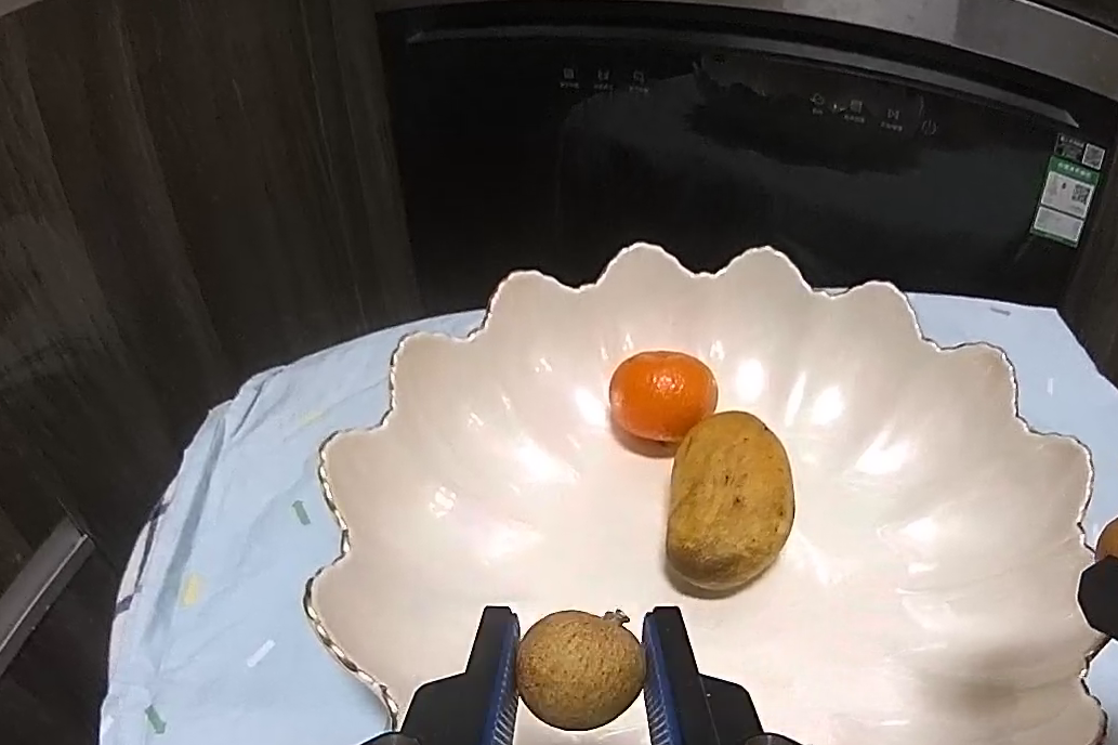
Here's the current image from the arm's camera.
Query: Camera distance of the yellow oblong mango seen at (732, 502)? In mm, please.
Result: Approx. 237 mm
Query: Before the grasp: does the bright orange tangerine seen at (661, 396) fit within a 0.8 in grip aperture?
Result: No
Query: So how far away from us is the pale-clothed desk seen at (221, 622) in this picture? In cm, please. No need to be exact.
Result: Approx. 24 cm
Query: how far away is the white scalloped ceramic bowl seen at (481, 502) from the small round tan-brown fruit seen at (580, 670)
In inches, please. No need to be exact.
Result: Approx. 6 in
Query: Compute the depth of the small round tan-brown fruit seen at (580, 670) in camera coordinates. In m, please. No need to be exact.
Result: Approx. 0.11 m
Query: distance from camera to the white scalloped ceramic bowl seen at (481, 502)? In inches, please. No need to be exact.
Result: Approx. 10 in
